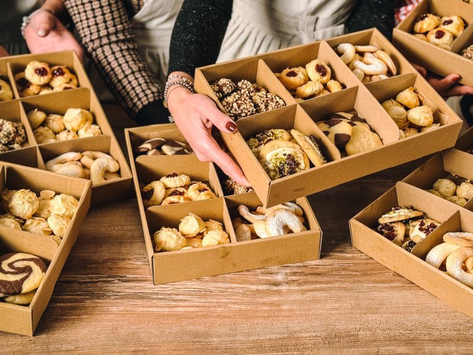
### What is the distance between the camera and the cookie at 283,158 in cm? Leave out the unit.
95

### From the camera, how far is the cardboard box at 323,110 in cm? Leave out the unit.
106

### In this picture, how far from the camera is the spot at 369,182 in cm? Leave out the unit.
118

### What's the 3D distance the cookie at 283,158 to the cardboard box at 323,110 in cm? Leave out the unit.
13

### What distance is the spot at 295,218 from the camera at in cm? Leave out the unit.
101

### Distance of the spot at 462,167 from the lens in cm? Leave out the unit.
114

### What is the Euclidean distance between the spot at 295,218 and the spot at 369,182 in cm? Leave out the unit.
20

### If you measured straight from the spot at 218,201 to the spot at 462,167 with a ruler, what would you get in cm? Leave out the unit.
35

